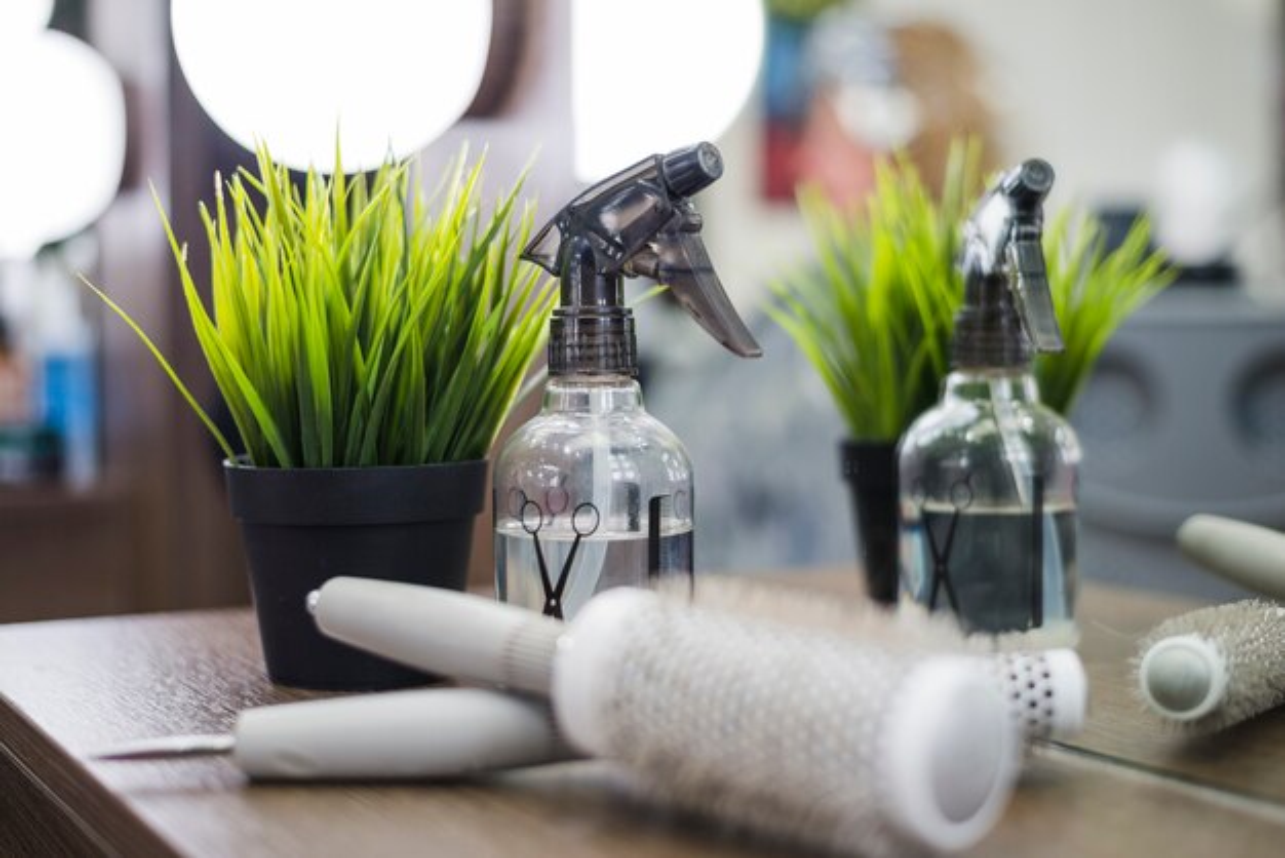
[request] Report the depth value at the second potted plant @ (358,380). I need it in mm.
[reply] 854 millimetres
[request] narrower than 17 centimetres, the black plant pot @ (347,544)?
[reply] Yes
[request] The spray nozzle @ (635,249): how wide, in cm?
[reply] 8 centimetres
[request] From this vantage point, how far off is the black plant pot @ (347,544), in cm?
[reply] 84 centimetres
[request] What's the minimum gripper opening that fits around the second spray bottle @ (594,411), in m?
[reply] 0.07 metres
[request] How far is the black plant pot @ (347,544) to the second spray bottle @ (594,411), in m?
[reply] 0.10 metres
